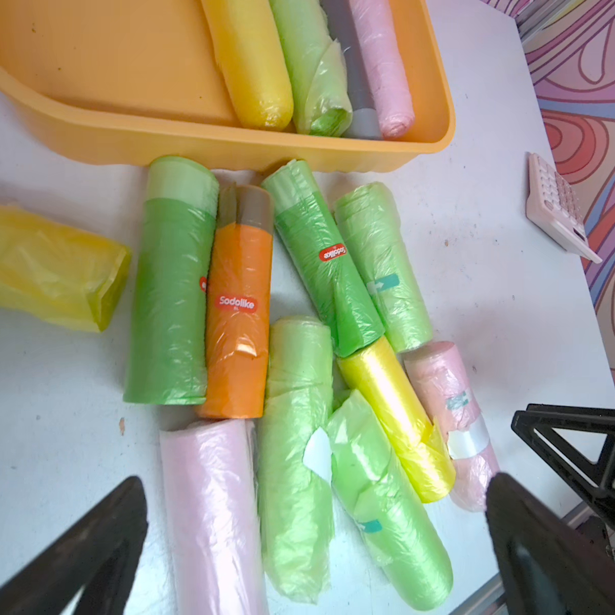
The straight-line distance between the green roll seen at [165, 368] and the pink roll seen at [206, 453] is 2 in.
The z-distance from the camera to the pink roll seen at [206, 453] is 8 in.
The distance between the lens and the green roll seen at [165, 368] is 8 in.
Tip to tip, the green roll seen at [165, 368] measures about 6 in.
